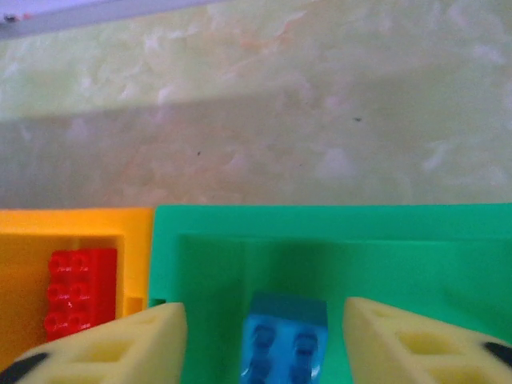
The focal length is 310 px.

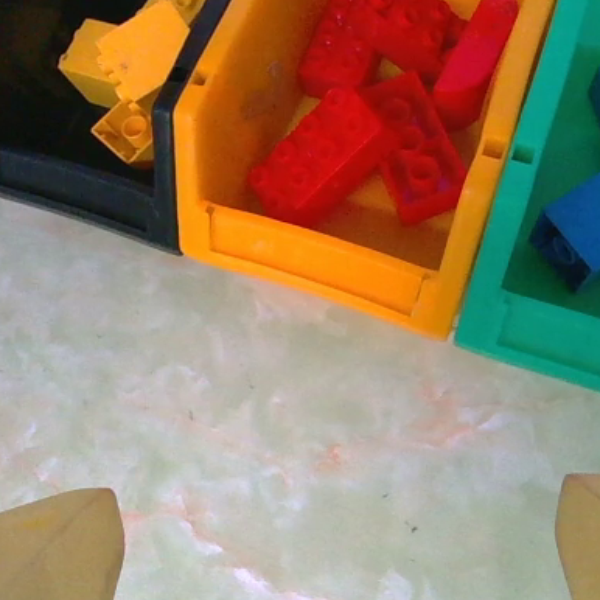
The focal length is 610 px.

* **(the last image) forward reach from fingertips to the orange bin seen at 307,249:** 15.3 cm.
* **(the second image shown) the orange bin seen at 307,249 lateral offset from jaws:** Left by 1.0 cm.
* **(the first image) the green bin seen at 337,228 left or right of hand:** Right.
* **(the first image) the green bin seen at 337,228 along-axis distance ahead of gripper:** 1.1 cm.
